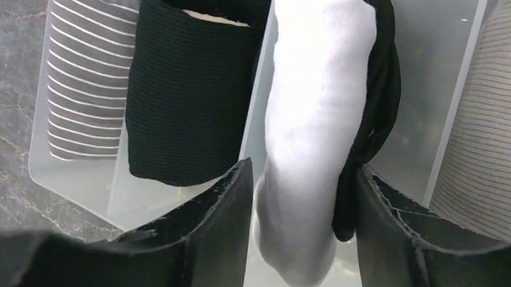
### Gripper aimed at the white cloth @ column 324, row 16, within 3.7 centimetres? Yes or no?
No

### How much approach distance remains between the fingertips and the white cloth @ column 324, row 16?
Around 0.8 inches

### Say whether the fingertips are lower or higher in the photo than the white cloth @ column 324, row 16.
Lower

